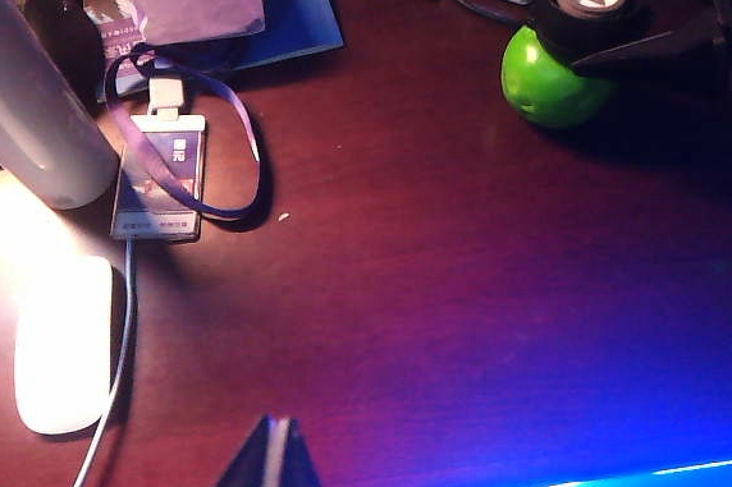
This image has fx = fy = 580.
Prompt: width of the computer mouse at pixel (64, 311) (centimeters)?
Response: Maybe 6.0 centimeters.

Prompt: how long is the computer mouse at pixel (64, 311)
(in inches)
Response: It's 4.4 inches long.

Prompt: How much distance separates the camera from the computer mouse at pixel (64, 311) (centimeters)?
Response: Estimated at 37.9 centimeters.

